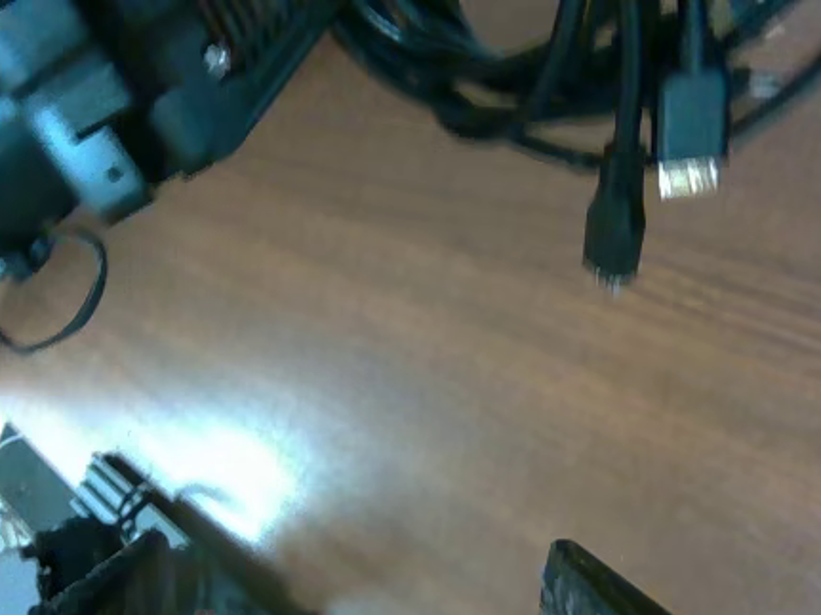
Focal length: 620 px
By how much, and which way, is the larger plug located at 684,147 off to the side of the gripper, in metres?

0.078 metres right

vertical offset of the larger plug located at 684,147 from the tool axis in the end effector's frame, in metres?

0.052 metres up

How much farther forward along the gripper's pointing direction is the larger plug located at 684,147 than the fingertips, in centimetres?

about 8.5 centimetres

